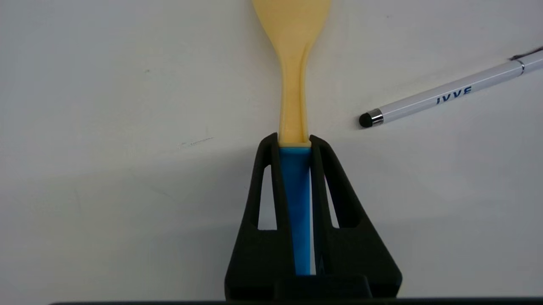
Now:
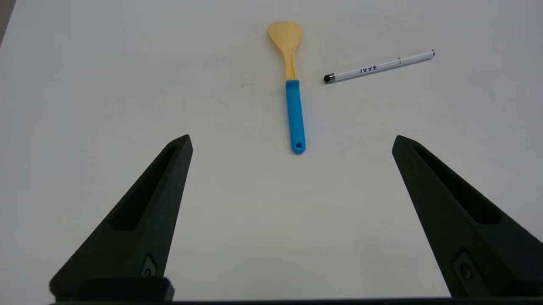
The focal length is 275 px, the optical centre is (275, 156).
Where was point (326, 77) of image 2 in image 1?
[365, 118]
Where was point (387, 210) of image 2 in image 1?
out of view
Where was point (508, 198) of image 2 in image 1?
out of view
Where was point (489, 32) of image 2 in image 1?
out of view
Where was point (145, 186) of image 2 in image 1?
on the gripper
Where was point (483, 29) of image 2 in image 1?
out of view
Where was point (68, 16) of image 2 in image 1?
out of view
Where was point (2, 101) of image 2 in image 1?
out of view
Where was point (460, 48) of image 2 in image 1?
out of view
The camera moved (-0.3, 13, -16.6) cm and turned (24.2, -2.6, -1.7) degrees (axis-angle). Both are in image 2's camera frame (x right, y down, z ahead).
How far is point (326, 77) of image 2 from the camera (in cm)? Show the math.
Same point in image 1: (365, 118)
Lens distortion: small
Without the rotation = (365, 118) rotated by (-24.2, 2.6, 1.7) degrees = (382, 240)
Parallax in y = 240 - 77 = 163 px
Pixels from centre = 240 - 156 = 84 px
Depth = (focal length · move down - pixels from centre · move ahead) / parallax = (275 · 13 - 84 · (-16.6)) / 163 = (3575 - (-1394.4)) / 163 = 4969.4 / 163 = 30.5 cm
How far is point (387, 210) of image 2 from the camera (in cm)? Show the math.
Same point in image 1: out of view, so can't triangulate
Depth ≈ 25.2 cm
